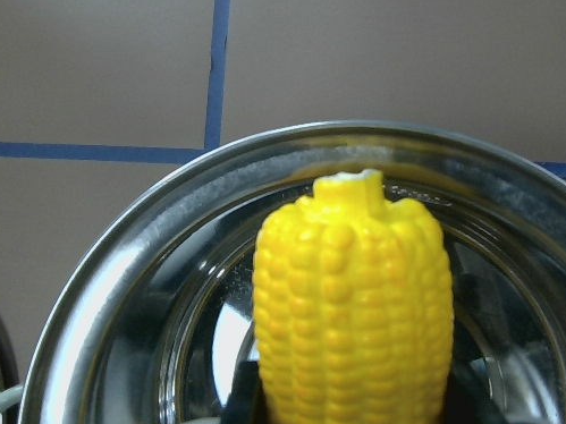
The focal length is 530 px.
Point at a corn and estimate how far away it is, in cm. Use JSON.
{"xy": [352, 277], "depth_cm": 13.0}
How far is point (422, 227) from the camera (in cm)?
14.0
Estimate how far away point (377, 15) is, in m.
0.316
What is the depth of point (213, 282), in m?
0.248
